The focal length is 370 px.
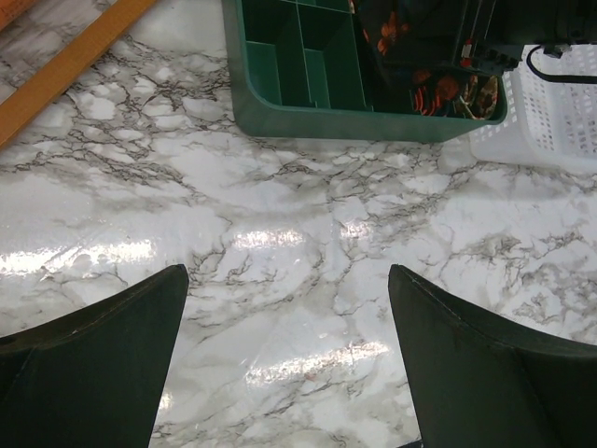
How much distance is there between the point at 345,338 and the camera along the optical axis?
0.384 metres

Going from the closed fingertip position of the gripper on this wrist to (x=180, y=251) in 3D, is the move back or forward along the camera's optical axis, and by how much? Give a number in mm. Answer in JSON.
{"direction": "forward", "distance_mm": 185}

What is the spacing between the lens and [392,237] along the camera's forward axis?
426 mm

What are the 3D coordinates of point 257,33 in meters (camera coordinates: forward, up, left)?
(0.380, 0.205, 0.045)

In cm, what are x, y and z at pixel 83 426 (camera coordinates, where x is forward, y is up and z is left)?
(8.1, -4.4, 4.9)

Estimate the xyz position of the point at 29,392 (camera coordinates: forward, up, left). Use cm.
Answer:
(6.5, -3.0, 4.9)

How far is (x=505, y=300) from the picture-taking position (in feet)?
1.576

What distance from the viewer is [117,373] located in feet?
0.312

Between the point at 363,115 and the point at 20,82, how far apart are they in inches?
11.70

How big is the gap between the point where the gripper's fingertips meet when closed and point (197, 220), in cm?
21.7

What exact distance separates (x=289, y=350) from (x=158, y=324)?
25.6 centimetres

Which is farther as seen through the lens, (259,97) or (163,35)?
(163,35)

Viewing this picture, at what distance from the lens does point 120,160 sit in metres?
0.327

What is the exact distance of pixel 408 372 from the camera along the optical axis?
126 millimetres

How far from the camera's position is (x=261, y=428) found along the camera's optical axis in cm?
33.8

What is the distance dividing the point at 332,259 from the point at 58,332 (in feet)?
1.056

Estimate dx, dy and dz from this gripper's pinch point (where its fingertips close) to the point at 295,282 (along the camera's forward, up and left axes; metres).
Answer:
(0.223, -0.036, -0.001)

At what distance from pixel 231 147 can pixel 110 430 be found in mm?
308

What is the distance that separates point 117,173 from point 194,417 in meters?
0.226

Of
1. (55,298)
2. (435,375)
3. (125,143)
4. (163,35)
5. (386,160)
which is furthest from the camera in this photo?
(386,160)

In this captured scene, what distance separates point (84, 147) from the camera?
12.47 inches

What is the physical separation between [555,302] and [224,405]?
476 mm

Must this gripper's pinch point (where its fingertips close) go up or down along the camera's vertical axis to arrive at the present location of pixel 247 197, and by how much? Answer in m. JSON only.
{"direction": "up", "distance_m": 0.050}

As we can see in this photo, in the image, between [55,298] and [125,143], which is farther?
[125,143]

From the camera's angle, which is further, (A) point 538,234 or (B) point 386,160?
(A) point 538,234

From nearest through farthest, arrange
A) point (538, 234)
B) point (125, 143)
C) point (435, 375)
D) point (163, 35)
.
1. point (435, 375)
2. point (125, 143)
3. point (163, 35)
4. point (538, 234)

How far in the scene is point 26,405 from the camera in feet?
0.212
